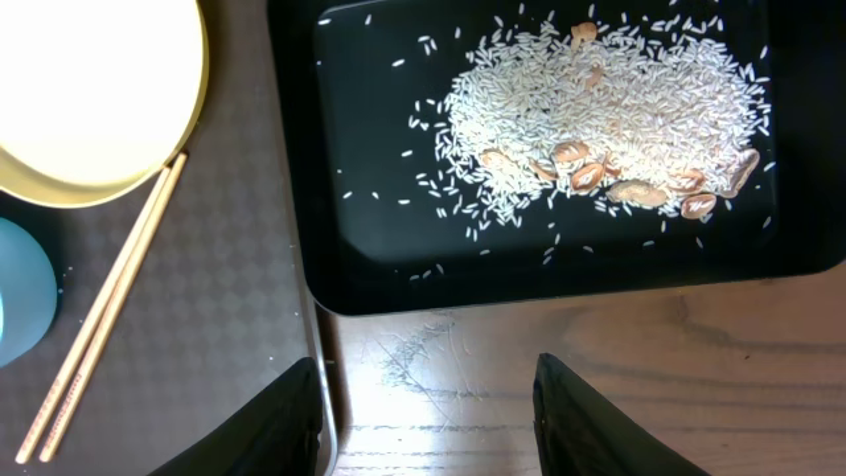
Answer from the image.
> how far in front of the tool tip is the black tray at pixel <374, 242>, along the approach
16.5 cm
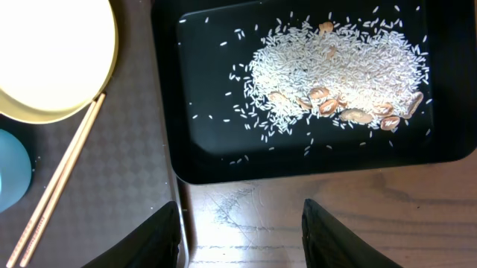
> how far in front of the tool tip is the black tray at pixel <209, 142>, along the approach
16.4 cm
